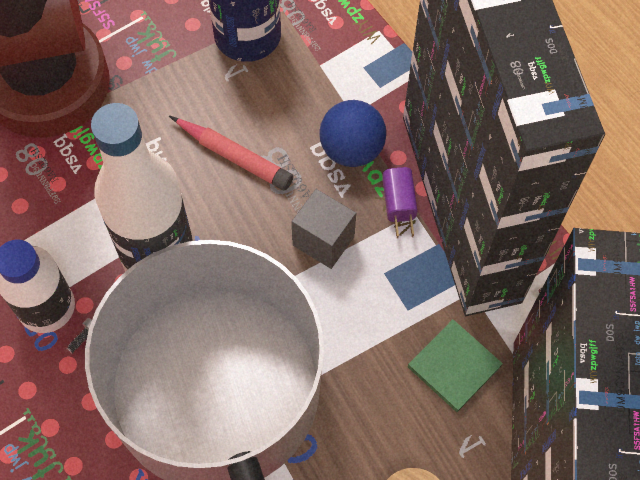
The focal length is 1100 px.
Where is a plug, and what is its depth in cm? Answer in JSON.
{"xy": [400, 196], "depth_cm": 91.1}
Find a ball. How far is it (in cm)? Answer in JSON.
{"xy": [352, 133], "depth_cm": 90.1}
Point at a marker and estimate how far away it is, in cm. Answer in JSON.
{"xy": [238, 154], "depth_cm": 93.6}
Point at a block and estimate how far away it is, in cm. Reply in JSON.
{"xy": [323, 228], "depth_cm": 87.2}
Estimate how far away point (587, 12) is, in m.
1.741
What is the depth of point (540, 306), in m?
0.773
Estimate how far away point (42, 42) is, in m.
0.856
